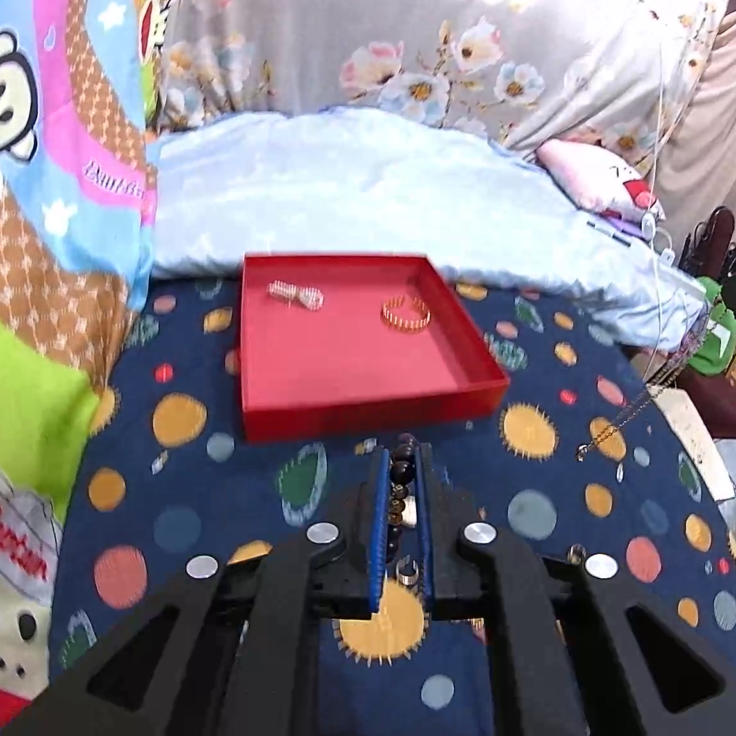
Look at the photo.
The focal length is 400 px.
From which side should air be blown at the pink plush pillow at pixel (601,184) to move it toward the photo's middle, left or right?
A. left
B. right
=> B
In a list sorted by increasing x-coordinate, would an object exactly at the image centre come after or before the pink plush pillow at pixel (601,184)?
A. after
B. before
=> B
